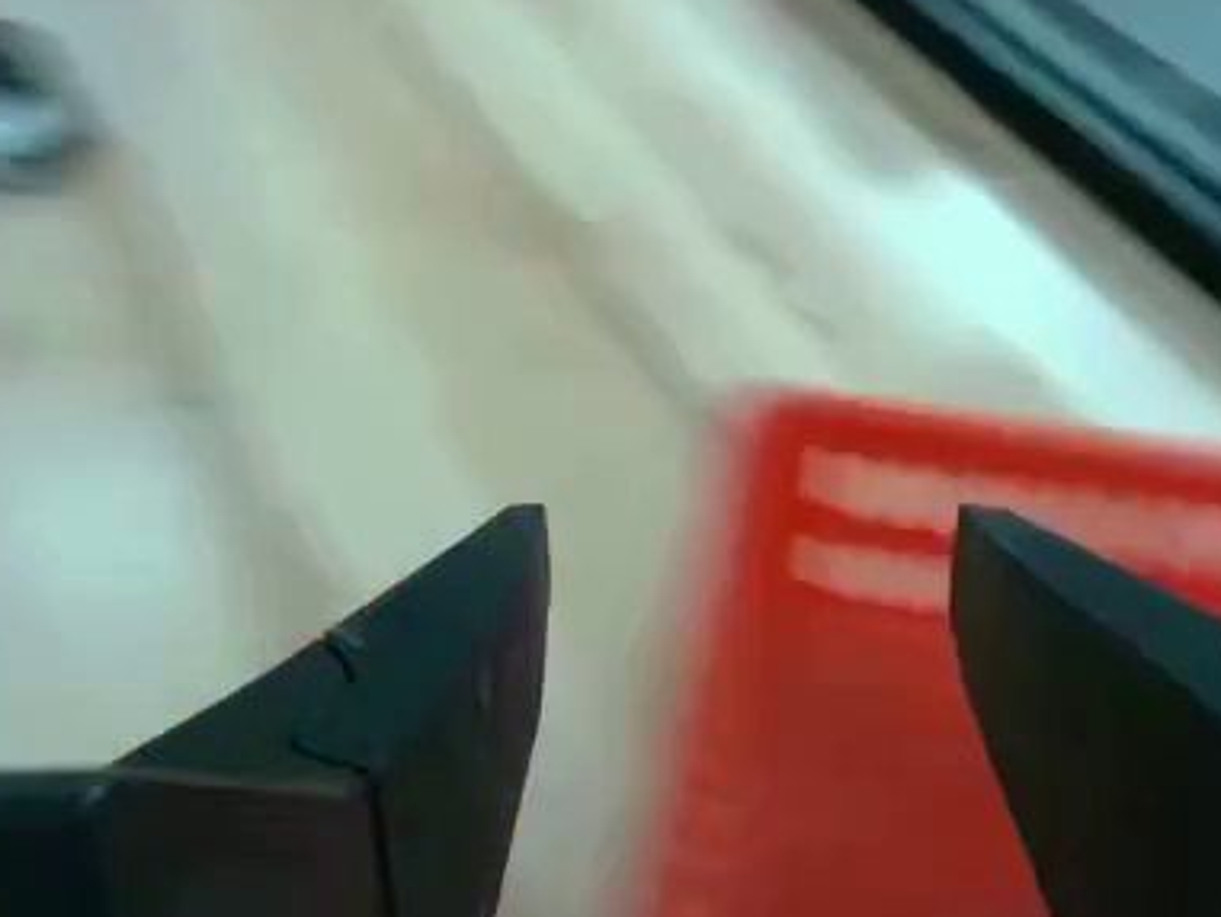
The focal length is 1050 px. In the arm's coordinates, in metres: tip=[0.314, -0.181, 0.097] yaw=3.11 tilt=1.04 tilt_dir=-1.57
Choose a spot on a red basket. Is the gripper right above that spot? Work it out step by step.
Red basket: pixel (838, 841)
Going straight down, the gripper lands at: (766, 845)
Offset right in the image ≈ 0.013 m
Offset up in the image ≈ 0.000 m
Image right, in the arm's axes = (cos(yaw), sin(yaw)) = (cos(3.11), sin(3.11)) = (-1.000, 0.032)
Image up, in the arm's axes = (-sin(yaw), cos(yaw)) = (-0.032, -1.000)
Move = offset right × image right + offset up × image up = 0.013 × (-1.000, 0.032) + 0.000 × (-0.032, -1.000) = (-0.013, 0.000) m
New position = tip + move = (0.314, -0.181) + (-0.013, 0.000) = (0.301, -0.181) m
Length of the move = √((-0.013)² + 0.000²) = 0.013 m
Lined up (within 0.02 m)? 0.013 < 0.02, so yes
